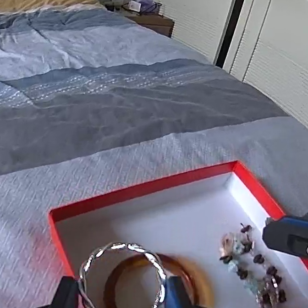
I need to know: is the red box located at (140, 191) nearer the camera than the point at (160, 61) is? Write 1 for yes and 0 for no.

1

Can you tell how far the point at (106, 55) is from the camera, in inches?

Approx. 23.7in.

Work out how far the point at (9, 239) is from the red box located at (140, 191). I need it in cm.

Approx. 12.0cm.

